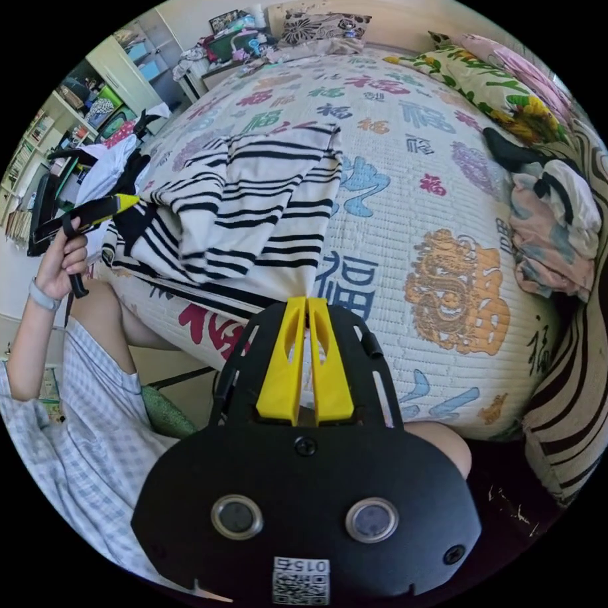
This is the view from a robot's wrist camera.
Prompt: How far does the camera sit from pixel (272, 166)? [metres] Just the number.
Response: 0.258

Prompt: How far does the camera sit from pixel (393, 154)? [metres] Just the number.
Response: 0.238

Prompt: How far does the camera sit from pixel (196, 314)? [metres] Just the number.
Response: 0.255

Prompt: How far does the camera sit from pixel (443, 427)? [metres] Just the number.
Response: 0.186

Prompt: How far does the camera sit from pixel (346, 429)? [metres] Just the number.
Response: 0.048

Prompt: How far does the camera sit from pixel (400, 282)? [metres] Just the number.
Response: 0.211

